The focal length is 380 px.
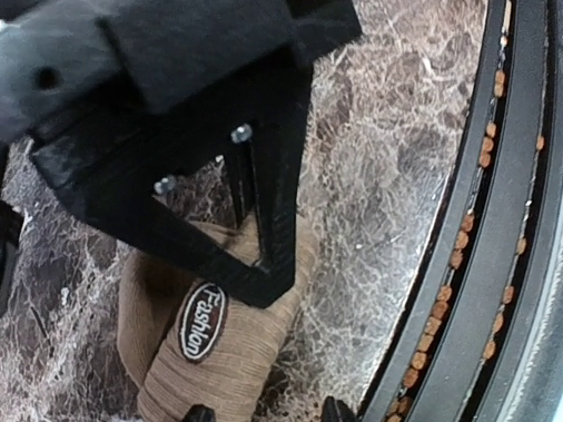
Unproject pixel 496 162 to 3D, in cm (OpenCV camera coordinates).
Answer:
(10.2, -2.3, 16.0)

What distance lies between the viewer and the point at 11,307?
152mm

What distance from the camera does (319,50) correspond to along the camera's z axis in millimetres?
64

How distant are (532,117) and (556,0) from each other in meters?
0.12

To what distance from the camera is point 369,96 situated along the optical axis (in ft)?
0.56

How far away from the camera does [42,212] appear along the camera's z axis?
0.540 feet

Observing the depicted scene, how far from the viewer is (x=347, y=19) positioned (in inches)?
2.55

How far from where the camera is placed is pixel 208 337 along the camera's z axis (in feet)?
0.38

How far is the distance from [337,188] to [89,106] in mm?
114

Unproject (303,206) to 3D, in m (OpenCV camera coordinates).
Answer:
(0.009, -0.002, 0.159)

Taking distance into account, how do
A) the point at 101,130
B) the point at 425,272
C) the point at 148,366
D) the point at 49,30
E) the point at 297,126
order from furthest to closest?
the point at 425,272 > the point at 148,366 > the point at 297,126 > the point at 101,130 > the point at 49,30

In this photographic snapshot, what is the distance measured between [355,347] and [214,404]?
0.06 metres

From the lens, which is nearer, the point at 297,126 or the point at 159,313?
the point at 297,126

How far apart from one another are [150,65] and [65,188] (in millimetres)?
36

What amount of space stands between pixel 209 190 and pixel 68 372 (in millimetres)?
106

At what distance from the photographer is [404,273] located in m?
0.15

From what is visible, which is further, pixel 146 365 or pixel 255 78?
pixel 146 365

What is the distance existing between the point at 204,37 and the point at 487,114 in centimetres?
16.7

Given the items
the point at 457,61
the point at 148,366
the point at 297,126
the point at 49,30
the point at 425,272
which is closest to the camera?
the point at 49,30

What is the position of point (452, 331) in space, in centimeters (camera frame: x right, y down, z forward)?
(7.1, 4.9, 14.1)

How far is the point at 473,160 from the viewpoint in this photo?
0.16 metres

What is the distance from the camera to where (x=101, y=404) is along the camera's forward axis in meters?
0.14

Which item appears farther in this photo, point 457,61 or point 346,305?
point 457,61
